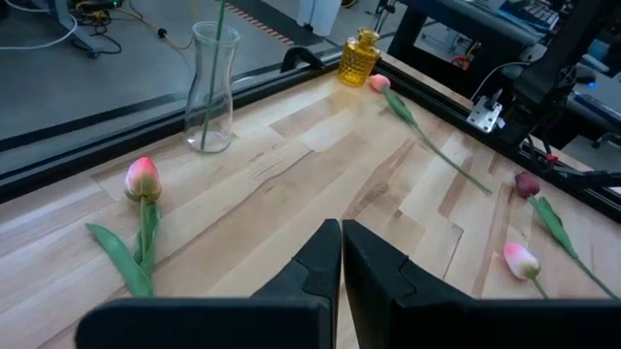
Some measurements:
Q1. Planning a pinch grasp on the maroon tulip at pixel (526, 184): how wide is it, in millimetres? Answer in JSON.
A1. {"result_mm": 41}

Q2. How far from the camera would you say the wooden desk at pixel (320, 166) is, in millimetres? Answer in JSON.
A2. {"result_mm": 433}

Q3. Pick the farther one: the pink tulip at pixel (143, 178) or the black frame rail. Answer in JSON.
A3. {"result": "black frame rail"}

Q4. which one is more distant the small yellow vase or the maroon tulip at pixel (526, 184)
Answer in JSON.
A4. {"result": "small yellow vase"}

